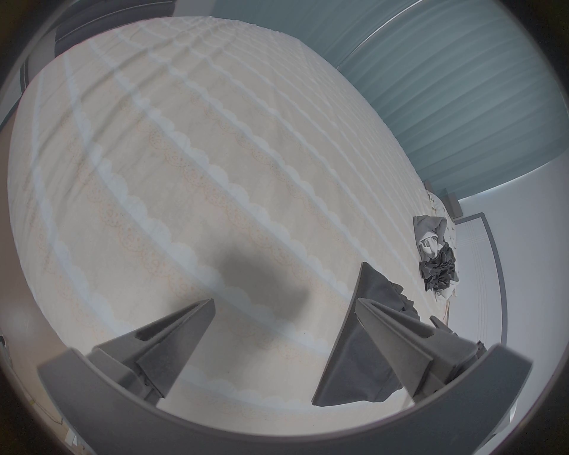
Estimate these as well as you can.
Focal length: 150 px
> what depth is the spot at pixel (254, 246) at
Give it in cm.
14.3 cm
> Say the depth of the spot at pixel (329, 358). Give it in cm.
14.8 cm
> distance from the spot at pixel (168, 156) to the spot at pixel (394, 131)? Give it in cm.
163.5 cm
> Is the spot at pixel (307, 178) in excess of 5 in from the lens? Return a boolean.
true
